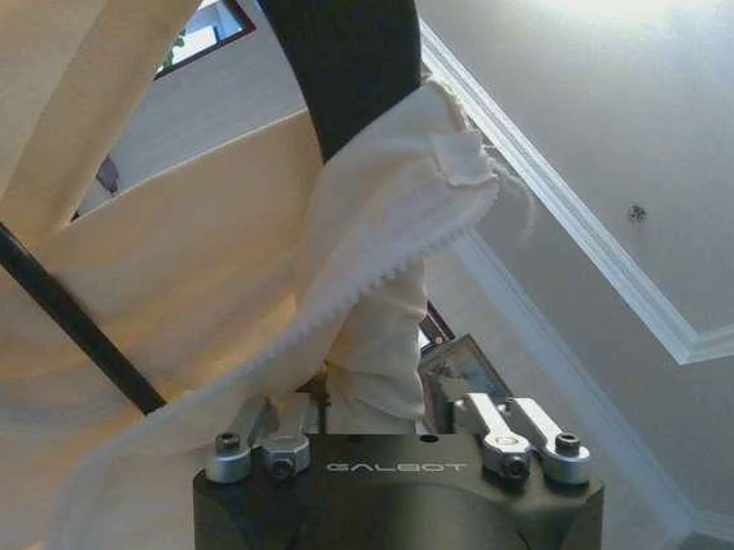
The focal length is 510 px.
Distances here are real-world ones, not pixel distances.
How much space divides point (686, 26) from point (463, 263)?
2.14 meters

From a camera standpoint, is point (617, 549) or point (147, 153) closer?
point (617, 549)

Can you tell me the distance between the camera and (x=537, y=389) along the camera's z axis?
3345 mm

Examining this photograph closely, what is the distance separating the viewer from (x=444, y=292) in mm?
3530

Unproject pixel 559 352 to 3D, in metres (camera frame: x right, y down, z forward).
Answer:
(1.273, 0.511, 3.396)

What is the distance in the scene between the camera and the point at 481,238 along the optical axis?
3.62 metres

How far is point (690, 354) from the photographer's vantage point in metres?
2.35

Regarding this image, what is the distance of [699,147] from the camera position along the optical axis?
1815 millimetres

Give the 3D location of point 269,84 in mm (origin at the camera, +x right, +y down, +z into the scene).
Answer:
(-754, -1464, 3894)

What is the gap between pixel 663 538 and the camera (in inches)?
121.88

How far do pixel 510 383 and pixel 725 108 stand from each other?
211.7 centimetres

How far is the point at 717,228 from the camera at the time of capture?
1.94 meters

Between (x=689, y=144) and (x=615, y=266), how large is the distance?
2.548ft

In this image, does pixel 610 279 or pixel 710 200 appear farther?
pixel 610 279

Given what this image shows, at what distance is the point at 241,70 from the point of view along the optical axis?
12.879 ft

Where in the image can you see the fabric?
(387, 282)

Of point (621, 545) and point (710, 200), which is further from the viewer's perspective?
point (621, 545)

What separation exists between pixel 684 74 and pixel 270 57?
3148 mm
